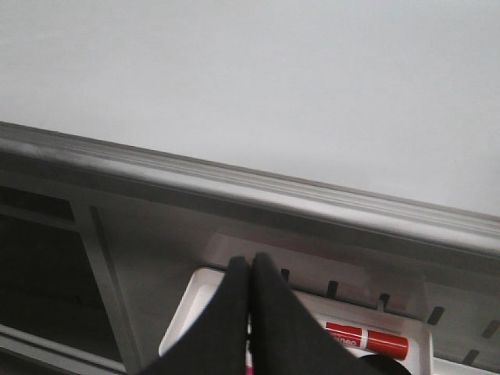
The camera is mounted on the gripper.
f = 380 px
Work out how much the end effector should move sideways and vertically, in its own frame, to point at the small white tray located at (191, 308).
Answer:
It's 5.1 cm left and 14.9 cm down.
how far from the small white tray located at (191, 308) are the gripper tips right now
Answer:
23.2 cm in a straight line.
